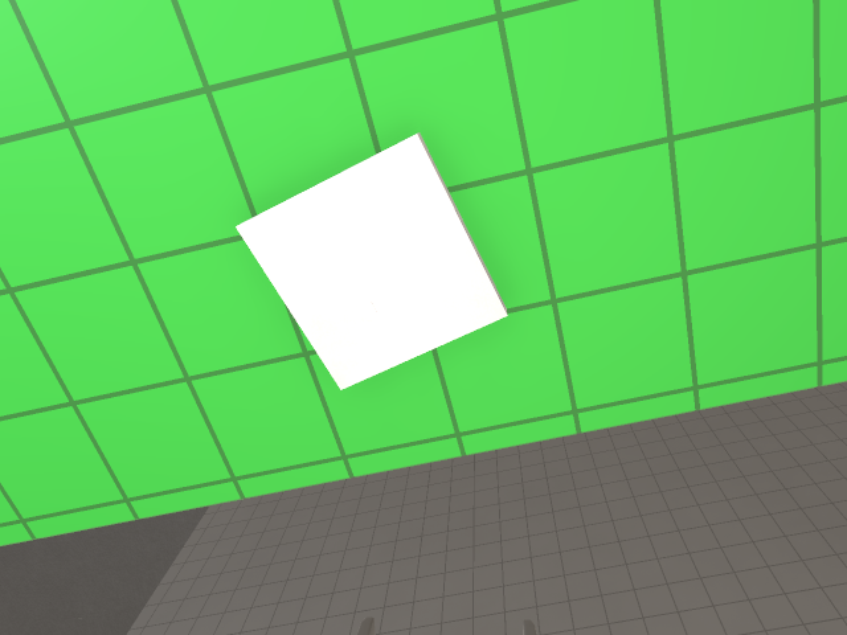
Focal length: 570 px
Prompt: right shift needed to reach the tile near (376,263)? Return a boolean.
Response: False

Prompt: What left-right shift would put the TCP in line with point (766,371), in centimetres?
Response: 13.3 right

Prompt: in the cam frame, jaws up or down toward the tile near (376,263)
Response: up

